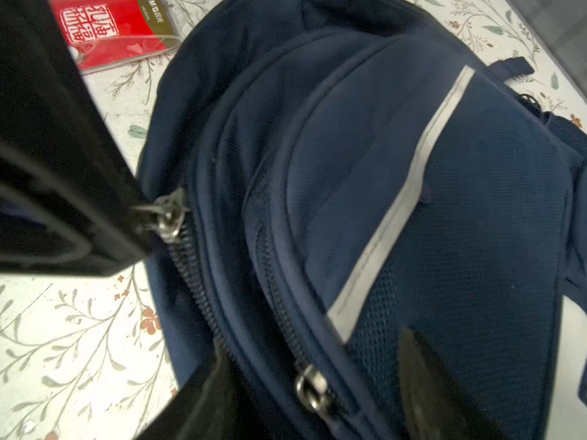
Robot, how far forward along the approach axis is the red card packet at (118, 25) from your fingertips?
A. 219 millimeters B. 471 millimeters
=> A.
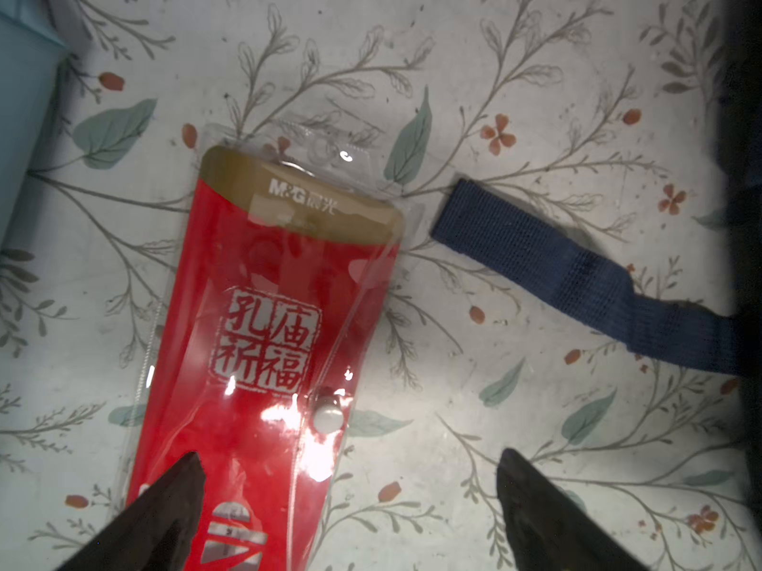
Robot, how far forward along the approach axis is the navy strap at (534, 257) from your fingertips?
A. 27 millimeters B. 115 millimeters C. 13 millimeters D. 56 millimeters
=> D.
